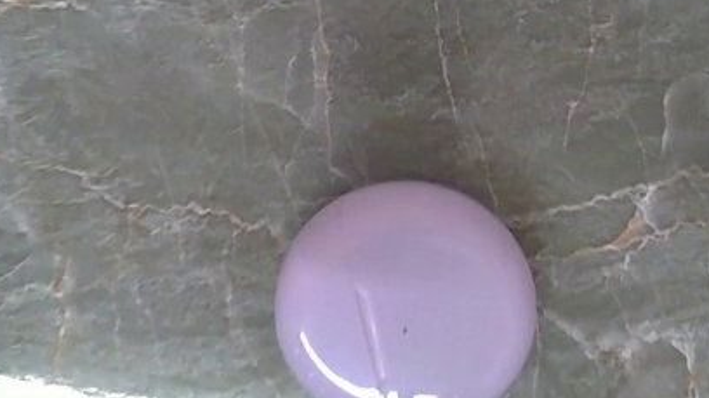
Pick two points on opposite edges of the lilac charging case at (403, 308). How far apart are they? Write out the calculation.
Actual size ≈ 4.8 cm
Edges: (275, 308), (536, 308)
Size in the image = 536 - 275 = 261 px
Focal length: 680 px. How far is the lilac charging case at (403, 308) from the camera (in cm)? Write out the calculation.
Distance from the camera = focal length * actual size / size in the image = 680 * 4.8 / 261 = 12.5 cm
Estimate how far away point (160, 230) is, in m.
0.146
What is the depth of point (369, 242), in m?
0.122
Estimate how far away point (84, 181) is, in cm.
14.5
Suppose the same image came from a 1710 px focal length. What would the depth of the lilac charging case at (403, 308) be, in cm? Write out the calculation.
Distance from the camera = focal length * actual size / size in the image = 1710 * 4.8 / 261 = 31.4 cm
